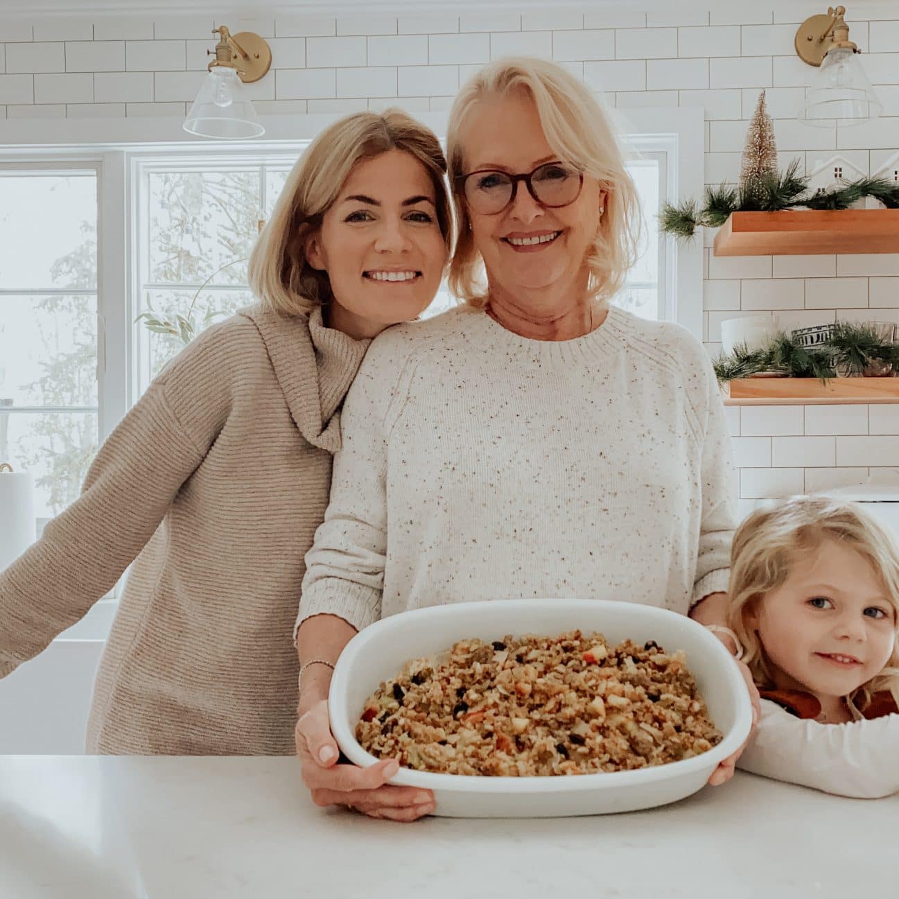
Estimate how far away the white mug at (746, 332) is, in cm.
303.5
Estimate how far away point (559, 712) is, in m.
0.939
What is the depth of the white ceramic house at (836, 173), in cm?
304.3
